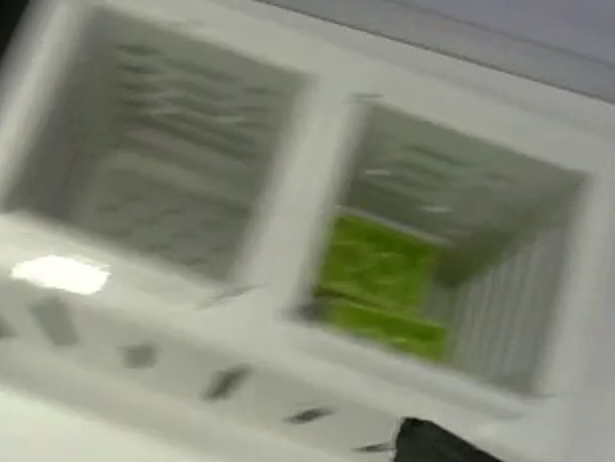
<question>Report the depth difference of the lime green brick at <381, 279> with respect to the end white bin at <474, 154>. Report lengths in centimeters. Reply in plain English.</question>
<answer>The lime green brick at <381, 279> is 6.7 cm farther back.</answer>
<question>Depth check: is the point at <231, 429> in front of the point at <488, 359> from the camera's point of view?</question>
<answer>No.</answer>
<question>what is distance of the point at <532, 118> to the camera
Report lengths in centimeters. Reply in plain English.</question>
<answer>Close to 26.2 cm.</answer>
<question>If I'm looking through this camera, how far away is the point at <482, 12> in centimeters? Reply in plain English.</question>
<answer>Roughly 44.0 cm.</answer>
<question>How far apart, point to point, are the end white bin at <474, 154> and the point at <231, 429> in centimeters? Reply in plain English.</question>
<answer>About 15.6 cm, straight-line.</answer>
<question>How far is the point at <217, 357> from me, looking through this camera in centimeters? Reply in plain English.</question>
<answer>Maybe 22.7 cm.</answer>
<question>Distance between the lime green brick at <381, 279> and the point at <488, 359> please
Report lengths in centimeters. Reply in plain English.</question>
<answer>Best guess: 6.7 cm.</answer>
